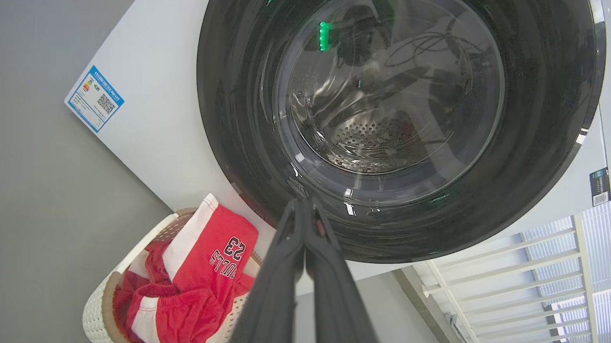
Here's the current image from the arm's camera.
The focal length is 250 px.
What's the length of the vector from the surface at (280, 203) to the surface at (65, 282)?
Best guess: 30.9cm.
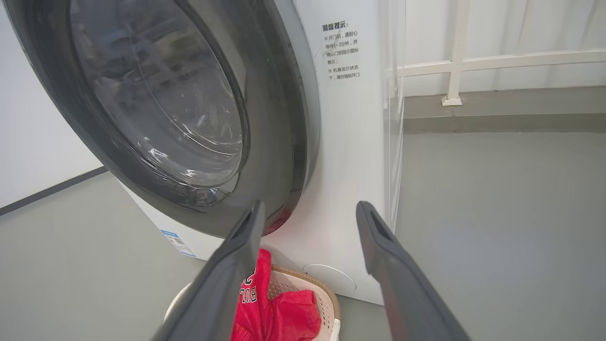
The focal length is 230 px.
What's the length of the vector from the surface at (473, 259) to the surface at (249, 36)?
Best guess: 56.7cm.
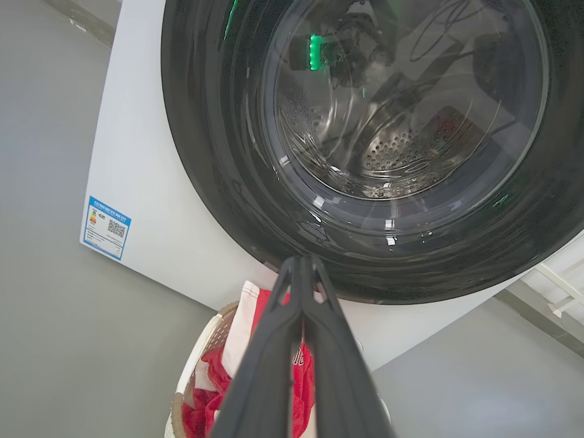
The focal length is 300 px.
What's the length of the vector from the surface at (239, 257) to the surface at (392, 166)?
Best guess: 24.7cm.
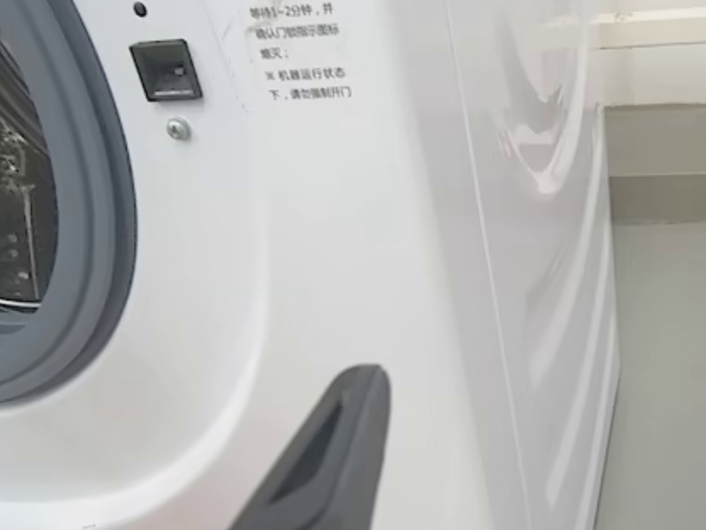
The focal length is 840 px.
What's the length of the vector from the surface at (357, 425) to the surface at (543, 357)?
Best guess: 36.0cm.
